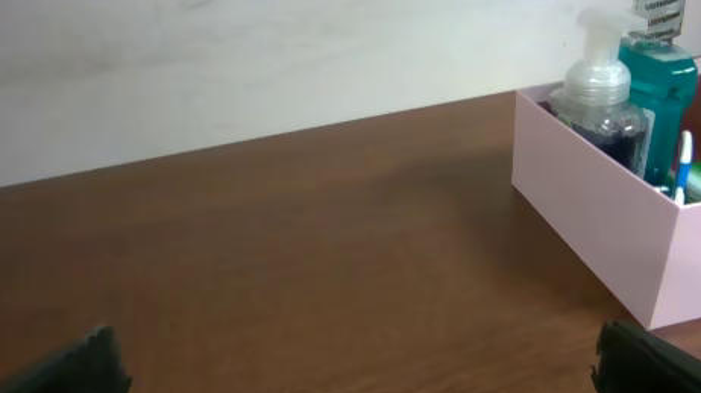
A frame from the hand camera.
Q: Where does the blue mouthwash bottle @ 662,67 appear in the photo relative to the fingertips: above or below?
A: The blue mouthwash bottle @ 662,67 appears above the fingertips in the photo.
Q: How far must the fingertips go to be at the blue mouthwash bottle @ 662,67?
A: I'd put it at 0.332 m.
